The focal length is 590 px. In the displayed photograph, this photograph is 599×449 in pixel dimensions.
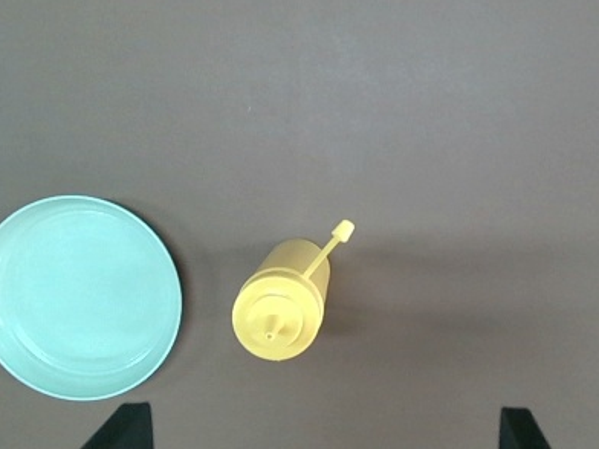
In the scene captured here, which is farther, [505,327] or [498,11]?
[505,327]

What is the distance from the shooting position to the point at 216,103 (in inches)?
22.53

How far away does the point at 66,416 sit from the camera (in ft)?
2.071

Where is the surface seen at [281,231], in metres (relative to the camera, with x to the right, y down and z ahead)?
(-0.016, 0.006, 0.579)

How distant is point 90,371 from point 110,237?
135mm

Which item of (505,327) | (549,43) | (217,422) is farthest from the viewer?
(217,422)

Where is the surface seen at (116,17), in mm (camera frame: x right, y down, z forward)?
(-171, -196, 575)

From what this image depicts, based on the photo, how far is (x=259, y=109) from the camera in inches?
22.34

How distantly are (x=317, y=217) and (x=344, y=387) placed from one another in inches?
6.75

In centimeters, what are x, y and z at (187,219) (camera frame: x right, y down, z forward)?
(-10.7, -0.6, 59.0)

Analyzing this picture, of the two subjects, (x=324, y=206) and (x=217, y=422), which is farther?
(x=217, y=422)

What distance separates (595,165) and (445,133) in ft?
0.482

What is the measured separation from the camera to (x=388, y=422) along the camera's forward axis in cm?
58.9

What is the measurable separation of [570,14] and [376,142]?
21.8 centimetres

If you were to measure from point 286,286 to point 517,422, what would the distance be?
0.955 ft

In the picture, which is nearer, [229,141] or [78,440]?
[229,141]

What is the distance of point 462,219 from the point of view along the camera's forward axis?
1.820ft

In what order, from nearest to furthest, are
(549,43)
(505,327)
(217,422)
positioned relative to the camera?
(549,43) → (505,327) → (217,422)

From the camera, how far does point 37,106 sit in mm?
595

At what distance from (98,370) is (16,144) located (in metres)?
0.234

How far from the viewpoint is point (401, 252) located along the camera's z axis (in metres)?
0.566

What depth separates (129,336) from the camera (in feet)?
1.982

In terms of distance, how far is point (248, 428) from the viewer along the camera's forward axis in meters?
0.609
